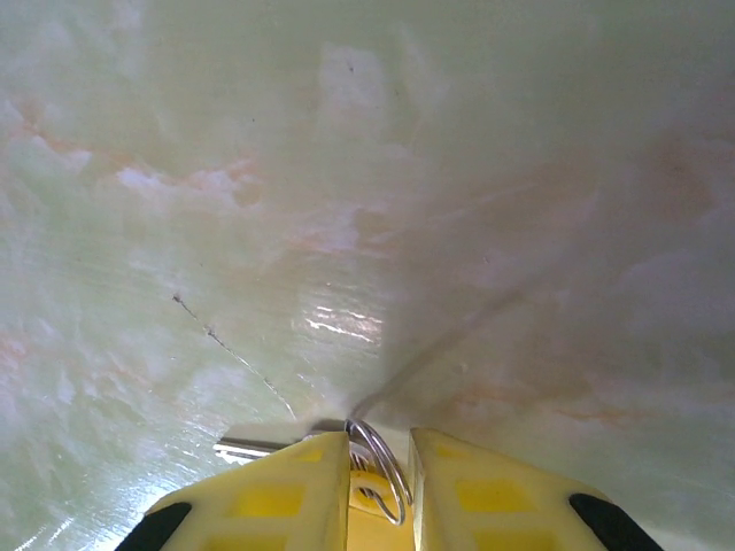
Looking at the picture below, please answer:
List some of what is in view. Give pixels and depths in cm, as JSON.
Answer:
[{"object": "yellow key", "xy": [260, 442], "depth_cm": 12.1}]

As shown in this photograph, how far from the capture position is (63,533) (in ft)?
0.64

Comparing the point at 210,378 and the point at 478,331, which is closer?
the point at 478,331

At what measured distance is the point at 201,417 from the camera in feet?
0.42

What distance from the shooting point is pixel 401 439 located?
0.10 metres

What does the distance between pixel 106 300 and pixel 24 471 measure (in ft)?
0.41

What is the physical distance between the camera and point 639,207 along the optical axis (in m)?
0.07

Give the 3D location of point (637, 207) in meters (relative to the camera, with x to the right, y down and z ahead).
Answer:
(0.040, -0.010, 0.067)

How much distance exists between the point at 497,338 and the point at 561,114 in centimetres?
4.0

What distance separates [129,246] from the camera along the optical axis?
0.12 m

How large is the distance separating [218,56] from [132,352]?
88 mm

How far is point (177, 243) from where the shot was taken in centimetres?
10.8

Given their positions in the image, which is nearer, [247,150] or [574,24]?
[574,24]

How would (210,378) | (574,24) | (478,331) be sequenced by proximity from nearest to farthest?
(574,24) < (478,331) < (210,378)

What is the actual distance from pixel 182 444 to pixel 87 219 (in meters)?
0.07

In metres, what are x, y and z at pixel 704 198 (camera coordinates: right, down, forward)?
(0.048, -0.011, 0.063)

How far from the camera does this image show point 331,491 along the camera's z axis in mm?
67

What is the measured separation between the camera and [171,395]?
130mm
